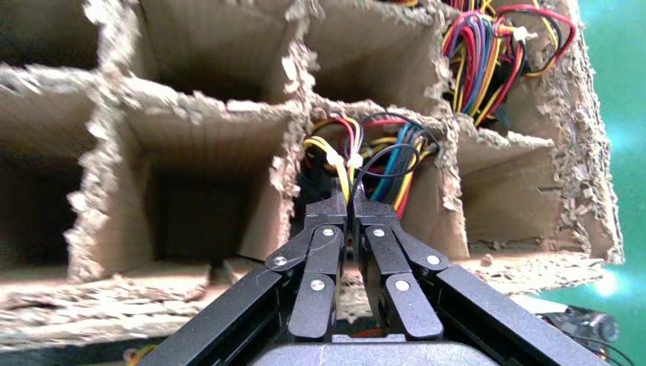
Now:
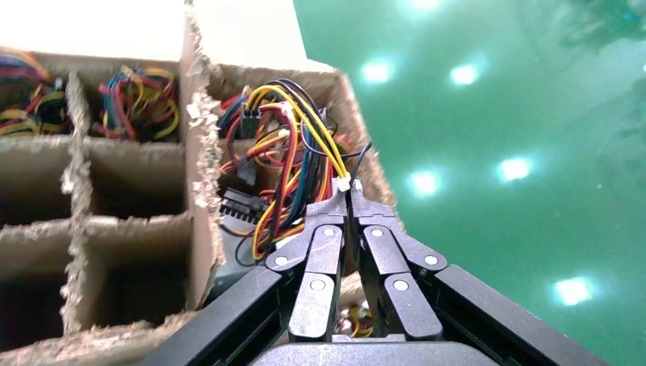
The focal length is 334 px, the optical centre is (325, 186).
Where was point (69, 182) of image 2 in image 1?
[100, 4]
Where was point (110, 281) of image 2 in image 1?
[154, 186]
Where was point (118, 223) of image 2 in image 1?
[177, 98]
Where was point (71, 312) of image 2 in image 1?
[86, 240]
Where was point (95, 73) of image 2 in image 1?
out of view
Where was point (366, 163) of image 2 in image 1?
[569, 82]
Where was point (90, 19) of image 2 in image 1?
out of view
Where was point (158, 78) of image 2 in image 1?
out of view
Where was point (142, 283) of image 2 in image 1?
[193, 193]
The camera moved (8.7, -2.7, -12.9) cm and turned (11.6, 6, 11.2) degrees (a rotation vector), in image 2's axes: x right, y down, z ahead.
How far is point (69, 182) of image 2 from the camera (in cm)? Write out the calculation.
In image 1: (100, 4)
Lens distortion: small
Without the rotation = (100, 4) rotated by (-11.6, -6, -11.2) degrees = (39, 122)
Parallax in y = 122 - 182 = -60 px
Pixels from centre = 122 - 186 = -64 px
Depth = (focal length * move down - pixels from centre * move ahead) / parallax = (334 * (-2.7) - (-64) * (-12.9)) / (-60) = (-901.8 - 825.6) / (-60) = -1727.4 / (-60) = 28.8 cm
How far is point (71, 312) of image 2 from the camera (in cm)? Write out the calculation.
In image 1: (86, 240)
Lens distortion: small
Without the rotation = (86, 240) rotated by (-11.6, -6, -11.2) degrees = (33, 379)
Parallax in y = 379 - 312 = 67 px
Pixels from centre = 379 - 186 = 193 px
Depth = (focal length * move down - pixels from centre * move ahead) / parallax = (334 * (-2.7) - 193 * (-12.9)) / 67 = (-901.8 - (-2489.7)) / 67 = 1587.9 / 67 = 23.7 cm
